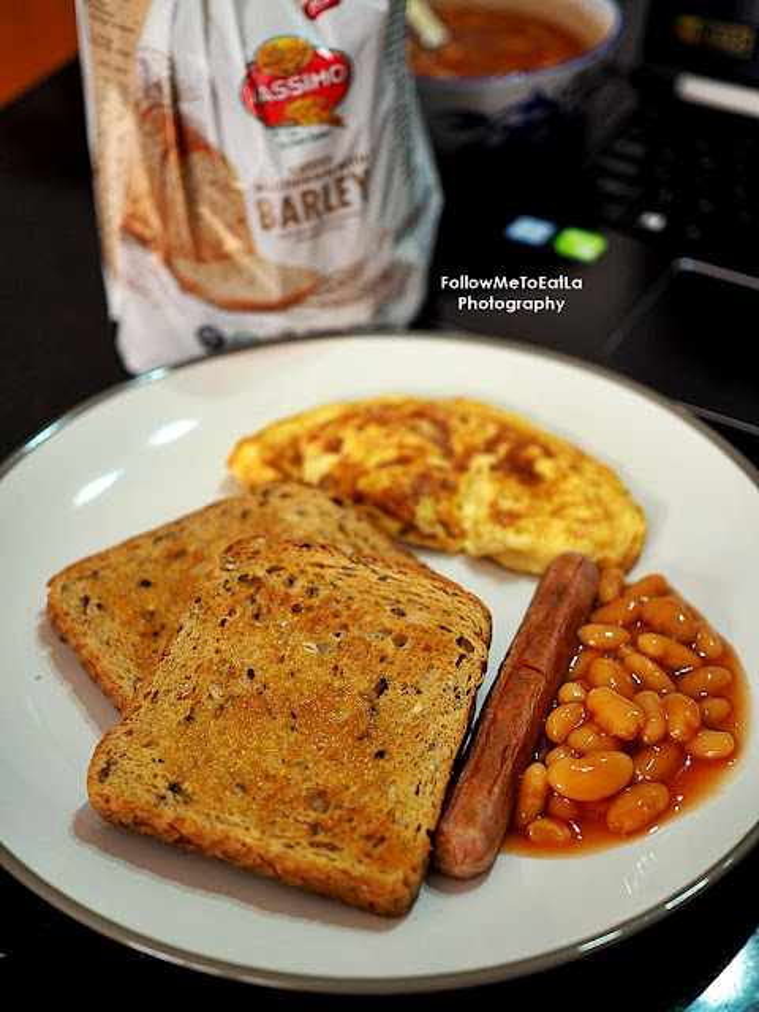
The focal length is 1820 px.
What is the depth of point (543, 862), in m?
0.535
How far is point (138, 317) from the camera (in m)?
0.712
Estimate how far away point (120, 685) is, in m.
0.576
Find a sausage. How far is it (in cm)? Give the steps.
Pixel: (514, 720)
Opposite edges: (451, 875), (581, 555)
Span in the image = √((581 − 451)² + (875 − 555)²) = 345 px
Real span ≈ 10.5 cm
Depth = focal length × real span / span in the image = 1820 × 10.5 / 345 = 55.4 cm
